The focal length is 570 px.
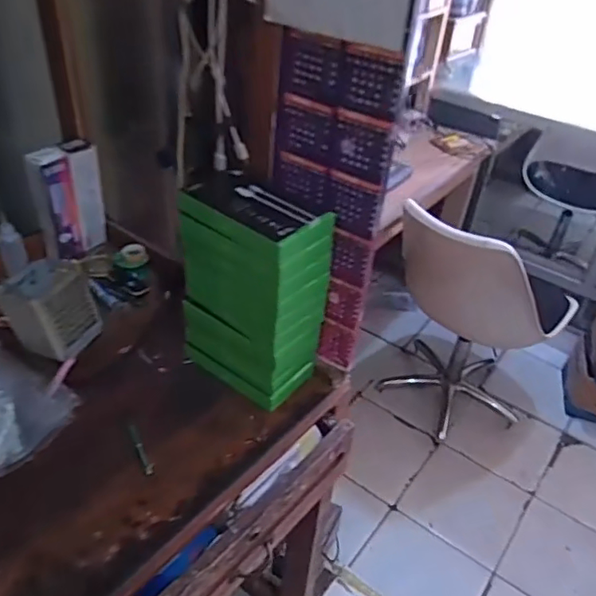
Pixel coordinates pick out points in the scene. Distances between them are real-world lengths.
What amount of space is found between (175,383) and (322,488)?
237mm

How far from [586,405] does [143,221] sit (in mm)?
1467

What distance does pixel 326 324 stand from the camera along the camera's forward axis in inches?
29.04

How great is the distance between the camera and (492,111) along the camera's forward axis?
1909 millimetres

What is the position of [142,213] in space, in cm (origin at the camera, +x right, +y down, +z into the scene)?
(-28.4, -15.2, 104.8)

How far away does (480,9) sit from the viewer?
2103 millimetres

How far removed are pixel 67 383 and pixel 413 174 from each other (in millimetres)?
1185

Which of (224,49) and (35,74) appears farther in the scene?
(35,74)

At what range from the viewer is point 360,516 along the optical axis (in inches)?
58.92

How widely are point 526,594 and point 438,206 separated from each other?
1.187 metres

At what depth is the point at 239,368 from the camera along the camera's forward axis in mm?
708

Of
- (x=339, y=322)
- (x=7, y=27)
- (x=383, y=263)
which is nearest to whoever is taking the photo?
(x=339, y=322)

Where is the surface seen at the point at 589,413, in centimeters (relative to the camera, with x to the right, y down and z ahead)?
(90.6, 35.9, 178.5)

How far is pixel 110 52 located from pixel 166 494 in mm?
693

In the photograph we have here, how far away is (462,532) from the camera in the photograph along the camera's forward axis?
149.1 cm

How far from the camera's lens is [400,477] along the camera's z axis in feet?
5.197

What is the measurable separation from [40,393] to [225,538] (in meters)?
0.289

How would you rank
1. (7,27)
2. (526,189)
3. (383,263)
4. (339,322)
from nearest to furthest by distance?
(339,322) < (7,27) < (383,263) < (526,189)

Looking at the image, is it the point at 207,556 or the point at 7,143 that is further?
the point at 7,143

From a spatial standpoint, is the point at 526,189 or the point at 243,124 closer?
the point at 243,124

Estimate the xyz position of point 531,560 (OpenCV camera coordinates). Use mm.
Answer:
(587, 662, 1429)

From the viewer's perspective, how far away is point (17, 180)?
899mm

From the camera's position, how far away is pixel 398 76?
0.536 m
